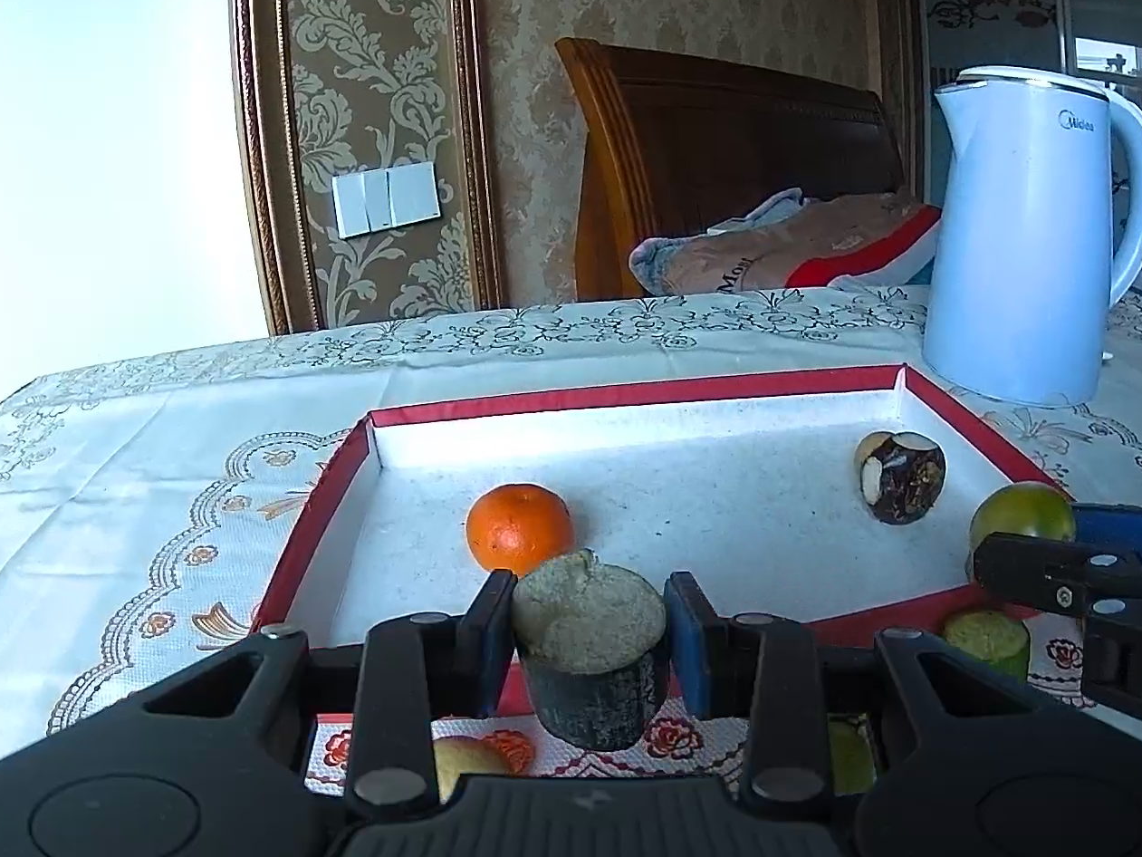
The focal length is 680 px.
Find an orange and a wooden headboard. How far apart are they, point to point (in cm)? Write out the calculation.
Orange: pixel (519, 525), depth ≈ 26.2 cm
Wooden headboard: pixel (690, 141), depth ≈ 136.2 cm
Difference across the image ≈ 68.8 cm
Depth difference = 136.2 - 26.2 = 110.0 cm
Distance = sqrt(difference across the image^2 + depth difference^2) = sqrt(68.8^2 + 110.0^2) = 129.7 cm
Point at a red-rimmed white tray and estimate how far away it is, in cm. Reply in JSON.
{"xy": [725, 480], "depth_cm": 33.6}
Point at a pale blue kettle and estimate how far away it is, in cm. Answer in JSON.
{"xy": [1028, 280], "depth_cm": 38.6}
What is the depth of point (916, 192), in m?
3.064
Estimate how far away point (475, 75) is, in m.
0.987
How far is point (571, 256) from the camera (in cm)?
132.2
